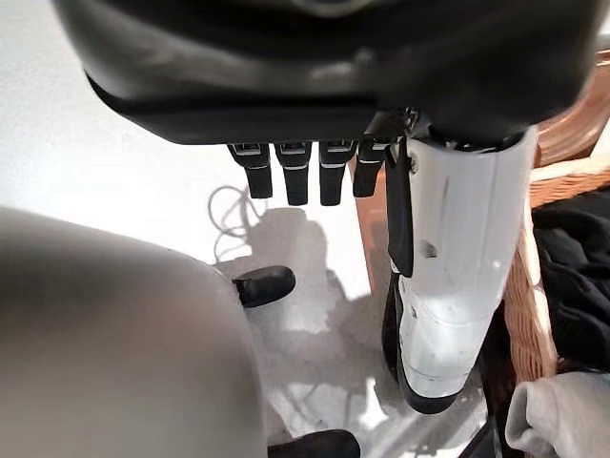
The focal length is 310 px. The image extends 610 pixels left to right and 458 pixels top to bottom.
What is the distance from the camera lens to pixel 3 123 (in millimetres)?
544

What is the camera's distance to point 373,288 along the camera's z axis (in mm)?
554

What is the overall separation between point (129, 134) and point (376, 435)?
67.8cm

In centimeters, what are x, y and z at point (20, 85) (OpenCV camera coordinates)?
(-53.6, -25.6, 56.1)

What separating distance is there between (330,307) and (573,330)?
377mm

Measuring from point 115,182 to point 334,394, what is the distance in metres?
0.527

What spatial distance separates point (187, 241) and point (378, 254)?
0.342m

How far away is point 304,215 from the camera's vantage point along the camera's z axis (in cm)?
56.6

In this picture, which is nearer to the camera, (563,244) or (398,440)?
(563,244)

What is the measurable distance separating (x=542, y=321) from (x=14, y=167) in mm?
767

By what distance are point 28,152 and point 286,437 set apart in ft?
2.166

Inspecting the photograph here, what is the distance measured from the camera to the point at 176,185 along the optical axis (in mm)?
555

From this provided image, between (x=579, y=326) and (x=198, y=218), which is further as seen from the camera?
(x=198, y=218)

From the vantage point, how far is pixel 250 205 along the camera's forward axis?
0.561m

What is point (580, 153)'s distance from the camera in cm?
45.5

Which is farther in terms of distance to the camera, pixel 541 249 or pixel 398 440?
pixel 398 440

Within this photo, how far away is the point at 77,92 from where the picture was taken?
0.569m

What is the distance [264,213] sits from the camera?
1.839 feet

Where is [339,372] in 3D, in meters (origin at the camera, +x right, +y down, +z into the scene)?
(0.046, 0.251, 0.525)

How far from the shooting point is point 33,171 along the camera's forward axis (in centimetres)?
53.6

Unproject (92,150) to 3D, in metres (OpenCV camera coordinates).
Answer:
(-0.394, -0.133, 0.552)
